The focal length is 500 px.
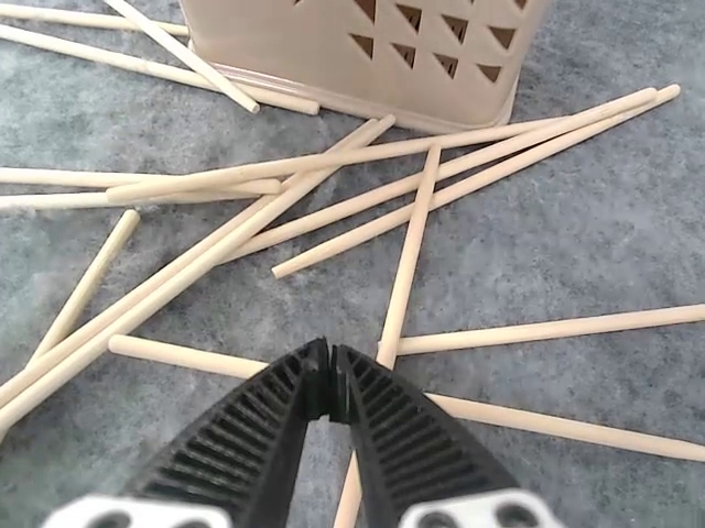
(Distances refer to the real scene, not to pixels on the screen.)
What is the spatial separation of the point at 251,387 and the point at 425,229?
0.337 ft

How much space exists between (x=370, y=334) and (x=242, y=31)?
0.129 m

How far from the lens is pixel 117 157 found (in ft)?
0.655

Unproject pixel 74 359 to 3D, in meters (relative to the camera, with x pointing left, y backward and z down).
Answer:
(0.093, -0.160, 0.030)

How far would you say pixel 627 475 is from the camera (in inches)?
6.10

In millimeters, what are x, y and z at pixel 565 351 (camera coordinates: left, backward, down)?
(-70, -171, 30)

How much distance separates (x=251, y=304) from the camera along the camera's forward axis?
0.575ft

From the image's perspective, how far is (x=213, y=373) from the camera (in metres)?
0.165

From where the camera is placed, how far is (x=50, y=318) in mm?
172

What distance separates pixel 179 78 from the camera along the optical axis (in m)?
0.216

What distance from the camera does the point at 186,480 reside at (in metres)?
0.083

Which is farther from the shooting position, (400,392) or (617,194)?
(617,194)

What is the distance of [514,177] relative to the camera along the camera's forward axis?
20.3cm

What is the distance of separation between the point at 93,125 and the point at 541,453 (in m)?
0.209

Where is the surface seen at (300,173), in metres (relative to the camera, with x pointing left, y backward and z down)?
(0.025, -0.196, -0.036)

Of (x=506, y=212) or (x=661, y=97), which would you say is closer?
(x=506, y=212)

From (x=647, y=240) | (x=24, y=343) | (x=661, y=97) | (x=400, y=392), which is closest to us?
(x=400, y=392)

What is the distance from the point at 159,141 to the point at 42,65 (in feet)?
0.223

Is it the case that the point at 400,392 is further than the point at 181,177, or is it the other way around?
the point at 181,177

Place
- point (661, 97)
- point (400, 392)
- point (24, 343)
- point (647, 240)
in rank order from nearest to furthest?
point (400, 392) → point (24, 343) → point (647, 240) → point (661, 97)

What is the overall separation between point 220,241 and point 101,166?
6.2 centimetres

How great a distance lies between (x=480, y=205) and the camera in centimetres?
19.6

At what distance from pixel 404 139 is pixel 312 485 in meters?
0.139
